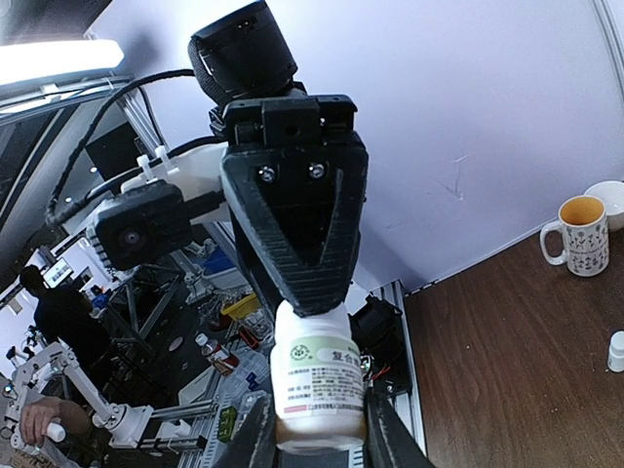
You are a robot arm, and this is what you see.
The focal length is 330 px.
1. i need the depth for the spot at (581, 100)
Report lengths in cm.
roughly 52.9 cm
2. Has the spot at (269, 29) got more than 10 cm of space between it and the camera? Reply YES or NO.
YES
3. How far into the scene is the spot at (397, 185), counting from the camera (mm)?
roughly 672 mm
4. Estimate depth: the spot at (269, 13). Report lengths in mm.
roughly 176 mm
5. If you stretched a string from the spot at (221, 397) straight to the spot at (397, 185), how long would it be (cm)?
roughly 65.8 cm
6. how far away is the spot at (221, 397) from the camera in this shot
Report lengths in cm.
roughly 74.0 cm
